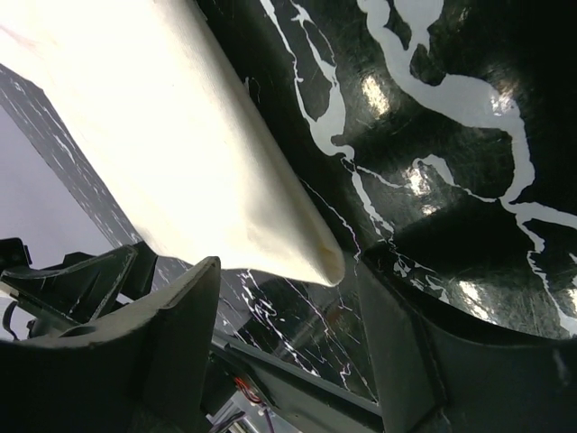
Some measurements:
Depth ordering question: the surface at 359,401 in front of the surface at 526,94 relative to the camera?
no
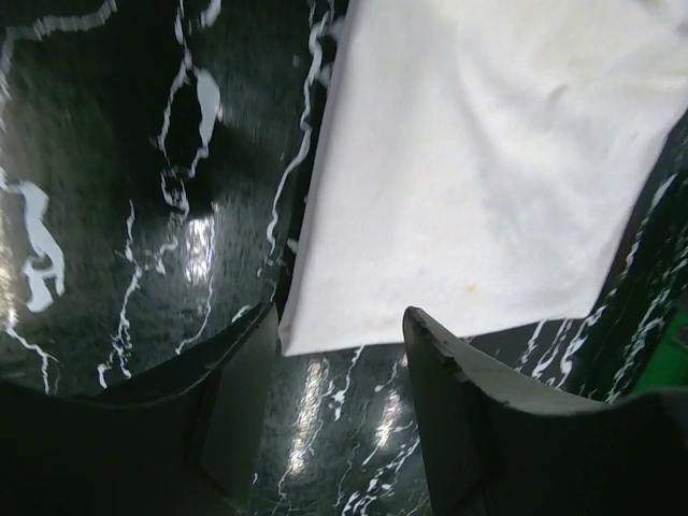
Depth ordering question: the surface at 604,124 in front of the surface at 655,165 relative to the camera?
yes
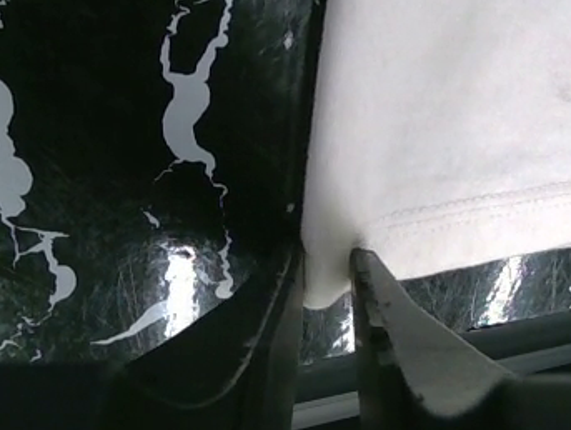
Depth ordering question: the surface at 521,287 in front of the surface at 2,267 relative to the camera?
no
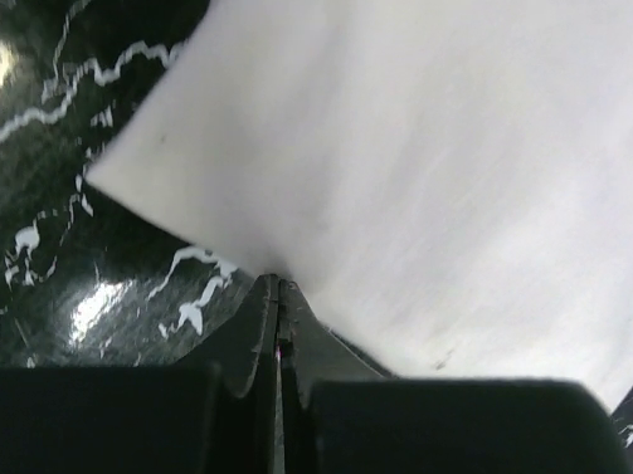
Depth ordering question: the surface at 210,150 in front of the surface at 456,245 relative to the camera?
yes
